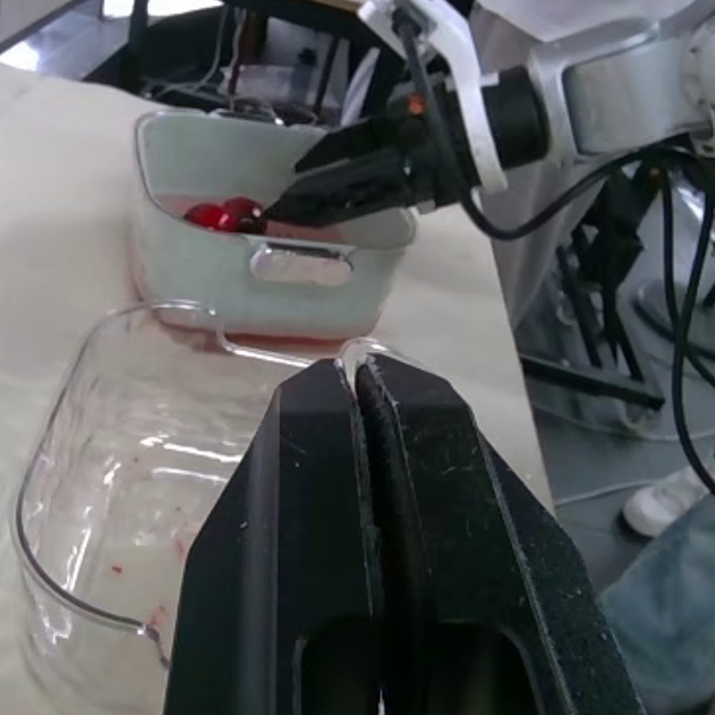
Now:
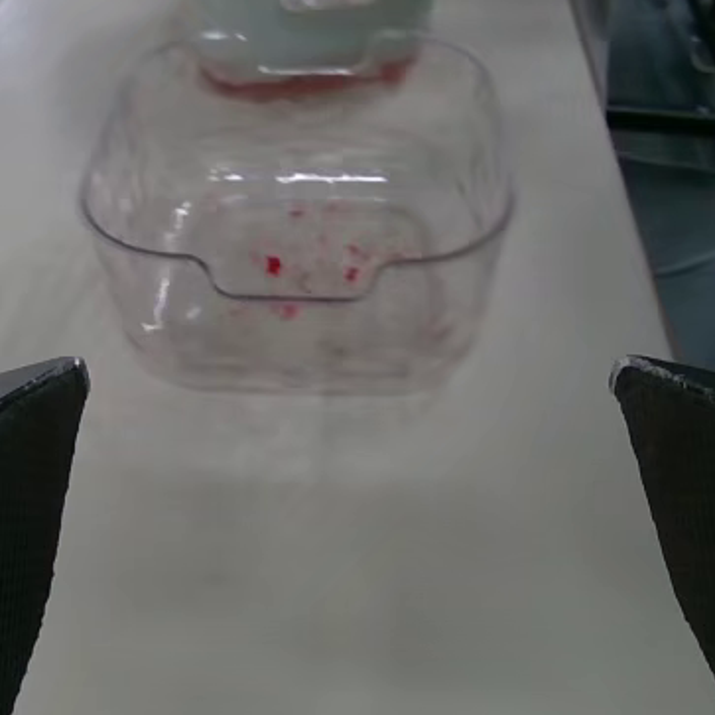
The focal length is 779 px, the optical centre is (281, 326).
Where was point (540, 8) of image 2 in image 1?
[479, 298]
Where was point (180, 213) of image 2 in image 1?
[105, 481]
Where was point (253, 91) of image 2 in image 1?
[201, 338]
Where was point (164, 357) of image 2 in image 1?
[66, 686]
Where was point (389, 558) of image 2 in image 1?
out of view
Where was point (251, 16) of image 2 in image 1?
[214, 269]
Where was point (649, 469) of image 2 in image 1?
on the gripper
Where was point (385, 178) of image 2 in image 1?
hidden
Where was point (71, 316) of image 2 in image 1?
out of view
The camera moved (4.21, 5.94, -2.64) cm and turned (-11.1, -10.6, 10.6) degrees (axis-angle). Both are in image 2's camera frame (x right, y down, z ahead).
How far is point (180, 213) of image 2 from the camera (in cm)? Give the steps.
Same point in image 1: (105, 481)
Lens distortion: small
Corrected for the turn = (105, 481) rotated by (11.1, 10.6, -10.6) degrees = (270, 342)
Disparity in y = 342 - 213 = 129 px
Pixels from centre = 342 - 326 = 16 px
Depth = (focal length · move down - pixels from centre · move ahead) / disparity = (779 · 5.94 - 16 · (-2.64)) / 129 = (4627.26 - (-42.24)) / 129 = 4669.5 / 129 = 36.2 cm
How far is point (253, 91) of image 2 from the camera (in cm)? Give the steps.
Same point in image 1: (201, 338)
Lens distortion: small
Corrected for the turn = (201, 338) rotated by (11.1, 10.6, -10.6) degrees = (335, 187)
Disparity in y = 187 - 91 = 96 px
Pixels from centre = 187 - 326 = -139 px
Depth = (focal length · move down - pixels from centre · move ahead) / disparity = (779 · 5.94 - (-139) · (-2.64)) / 96 = (4627.26 - 366.96) / 96 = 4260.3 / 96 = 44.4 cm
